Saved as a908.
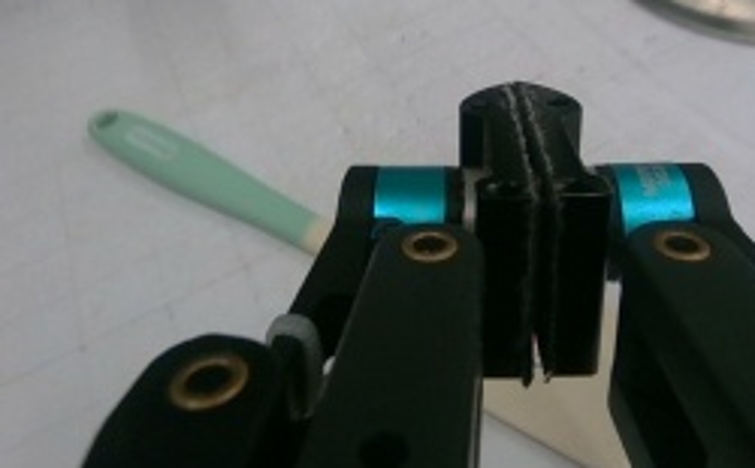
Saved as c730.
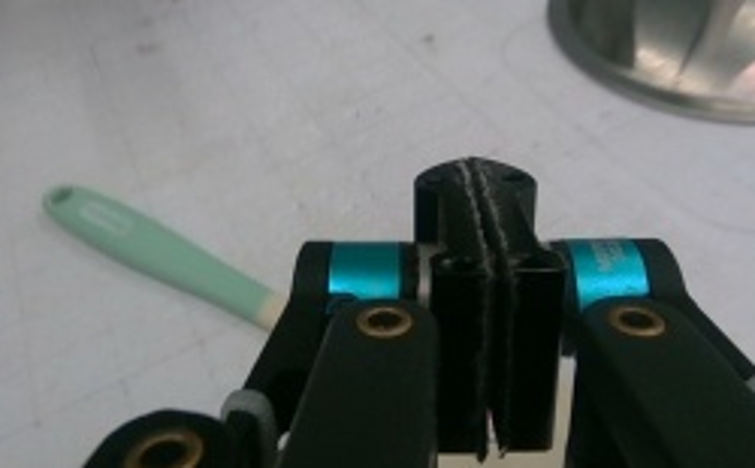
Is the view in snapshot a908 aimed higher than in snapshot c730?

no

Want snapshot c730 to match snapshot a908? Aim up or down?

down

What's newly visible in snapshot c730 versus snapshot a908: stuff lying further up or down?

up

